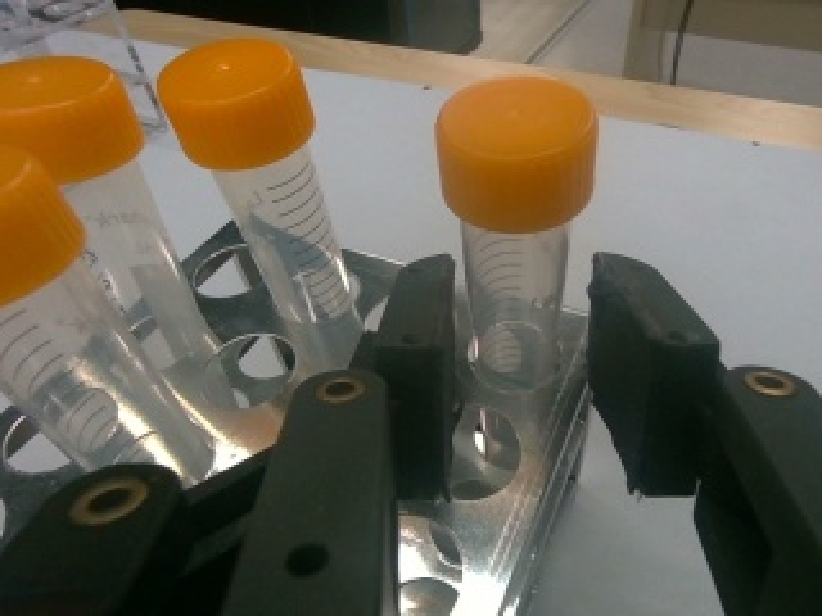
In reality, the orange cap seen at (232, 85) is 2.0 cm wide.
